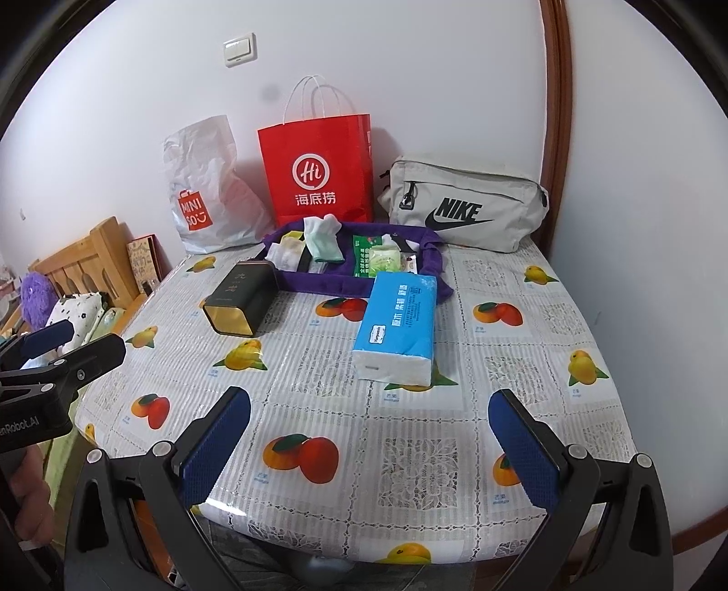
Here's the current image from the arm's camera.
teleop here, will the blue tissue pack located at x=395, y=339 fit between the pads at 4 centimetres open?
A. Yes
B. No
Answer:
B
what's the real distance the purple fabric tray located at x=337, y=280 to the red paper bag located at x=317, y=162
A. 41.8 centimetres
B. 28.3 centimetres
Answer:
B
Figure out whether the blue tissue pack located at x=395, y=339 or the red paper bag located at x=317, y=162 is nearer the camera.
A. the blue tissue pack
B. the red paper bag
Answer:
A
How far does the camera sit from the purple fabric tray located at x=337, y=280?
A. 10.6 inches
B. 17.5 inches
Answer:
B
